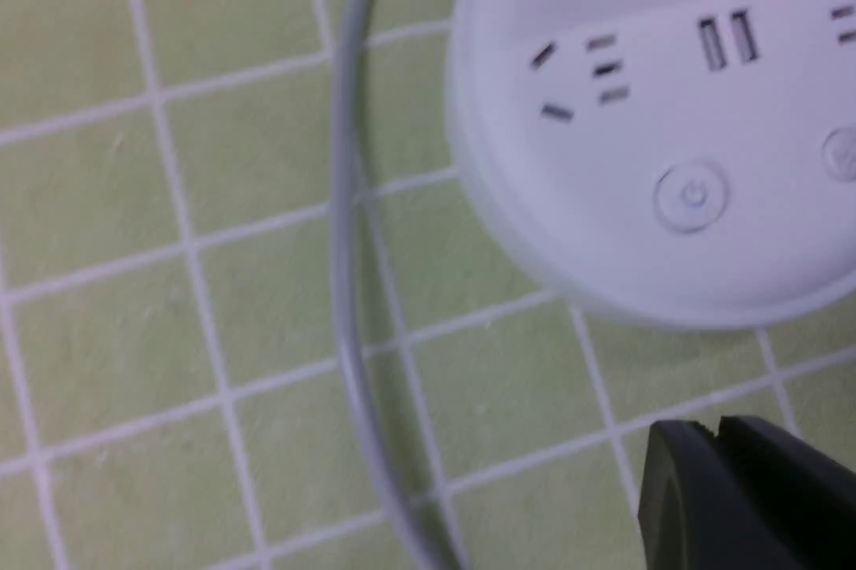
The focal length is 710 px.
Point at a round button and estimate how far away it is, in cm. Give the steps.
Pixel: (690, 199)
Edges: (656, 206), (727, 188)
Size in pixels = √((727 - 656)² + (206 - 188)²) = 73 px
Real size ≈ 1.8 cm
Distance from the camera = focal length · real size / size in pixels = 710 · 1.8 / 73 = 17.5 cm
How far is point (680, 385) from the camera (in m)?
0.20
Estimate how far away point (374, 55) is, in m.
0.20
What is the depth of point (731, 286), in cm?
17.2
